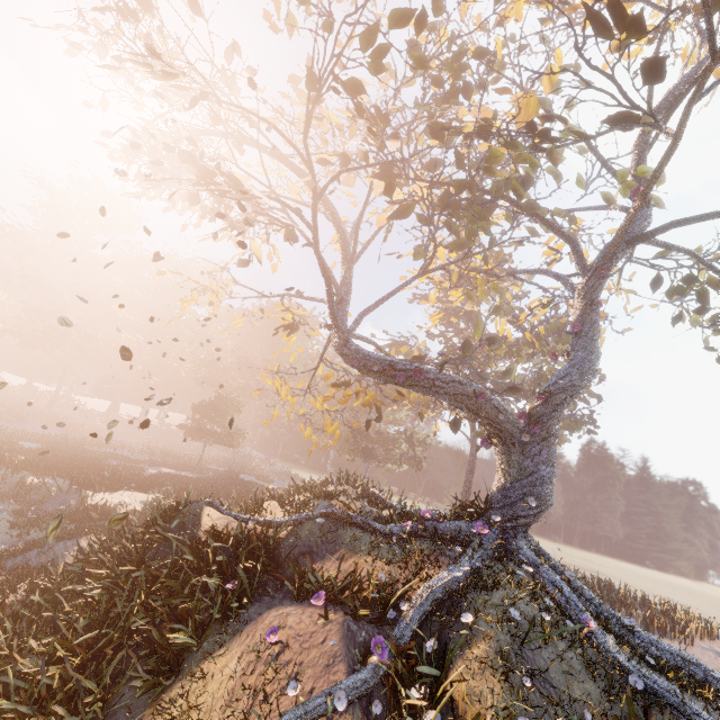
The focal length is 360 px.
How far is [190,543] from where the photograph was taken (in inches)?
371

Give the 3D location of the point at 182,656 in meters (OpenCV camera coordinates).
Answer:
(-3.72, 6.22, 7.55)

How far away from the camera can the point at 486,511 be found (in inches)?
452

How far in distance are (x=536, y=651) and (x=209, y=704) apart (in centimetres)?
633

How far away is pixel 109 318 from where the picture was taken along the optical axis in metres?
58.0

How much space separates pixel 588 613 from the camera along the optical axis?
27.6ft

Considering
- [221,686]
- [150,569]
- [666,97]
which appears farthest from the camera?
[666,97]

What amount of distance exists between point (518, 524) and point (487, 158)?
405 inches

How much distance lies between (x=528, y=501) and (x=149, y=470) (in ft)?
115

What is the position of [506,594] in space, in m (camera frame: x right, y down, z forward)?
(3.34, 5.34, 8.20)

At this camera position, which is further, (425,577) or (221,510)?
(221,510)

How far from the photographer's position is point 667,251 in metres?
16.7

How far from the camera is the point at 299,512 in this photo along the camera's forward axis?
12219 mm

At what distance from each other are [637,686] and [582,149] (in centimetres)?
1451

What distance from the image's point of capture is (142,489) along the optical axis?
2488 cm

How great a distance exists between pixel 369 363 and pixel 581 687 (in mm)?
9788

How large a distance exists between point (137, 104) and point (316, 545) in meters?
24.3

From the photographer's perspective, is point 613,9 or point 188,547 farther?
point 188,547

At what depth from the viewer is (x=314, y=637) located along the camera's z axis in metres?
7.25

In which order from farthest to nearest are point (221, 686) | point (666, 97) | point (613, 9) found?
1. point (666, 97)
2. point (613, 9)
3. point (221, 686)

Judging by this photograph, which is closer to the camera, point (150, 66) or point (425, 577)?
point (425, 577)

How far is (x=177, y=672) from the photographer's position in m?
7.18

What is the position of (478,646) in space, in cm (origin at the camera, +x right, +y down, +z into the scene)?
(234, 564, 710)
